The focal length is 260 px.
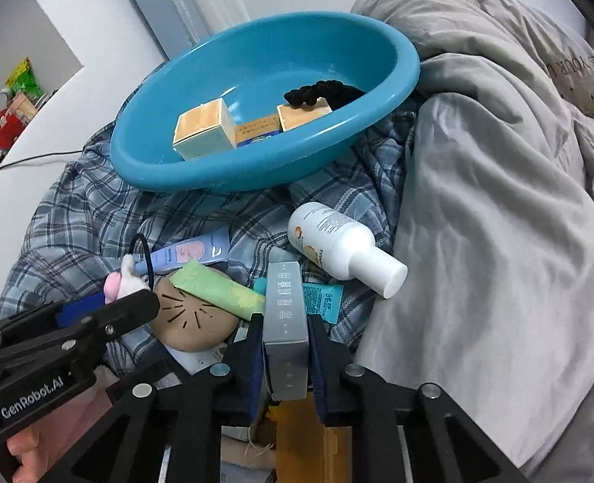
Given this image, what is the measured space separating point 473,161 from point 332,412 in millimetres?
148

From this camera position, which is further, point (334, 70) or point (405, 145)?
point (334, 70)

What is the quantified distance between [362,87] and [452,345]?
0.297 m

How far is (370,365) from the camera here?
0.117 m

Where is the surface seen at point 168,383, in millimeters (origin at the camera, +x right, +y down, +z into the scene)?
(-107, 118, 169)

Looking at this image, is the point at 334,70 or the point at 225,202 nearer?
the point at 225,202

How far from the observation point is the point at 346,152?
0.792ft

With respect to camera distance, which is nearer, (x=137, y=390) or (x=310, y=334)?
(x=137, y=390)

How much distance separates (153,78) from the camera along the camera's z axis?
27.0 centimetres

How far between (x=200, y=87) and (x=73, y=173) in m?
0.249

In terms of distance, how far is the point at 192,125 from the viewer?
23.8 cm

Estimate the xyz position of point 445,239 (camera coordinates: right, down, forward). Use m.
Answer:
(0.082, -0.002, 0.123)

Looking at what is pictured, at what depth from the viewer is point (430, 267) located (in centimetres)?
12.3

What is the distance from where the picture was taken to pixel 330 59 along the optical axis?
0.298 meters

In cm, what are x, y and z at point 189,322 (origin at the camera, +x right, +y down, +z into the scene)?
(-8.2, 6.2, 17.6)

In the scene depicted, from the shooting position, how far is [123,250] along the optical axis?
259 millimetres

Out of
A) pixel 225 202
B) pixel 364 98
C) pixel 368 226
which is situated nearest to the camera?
pixel 364 98

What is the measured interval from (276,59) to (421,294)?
1.273 ft

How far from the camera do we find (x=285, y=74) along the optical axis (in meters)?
0.338

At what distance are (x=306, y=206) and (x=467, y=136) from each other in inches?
4.92

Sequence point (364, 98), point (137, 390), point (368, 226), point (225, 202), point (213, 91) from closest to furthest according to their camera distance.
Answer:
point (137, 390)
point (364, 98)
point (368, 226)
point (225, 202)
point (213, 91)

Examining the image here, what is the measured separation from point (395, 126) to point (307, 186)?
116mm

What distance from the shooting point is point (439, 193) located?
0.133 meters
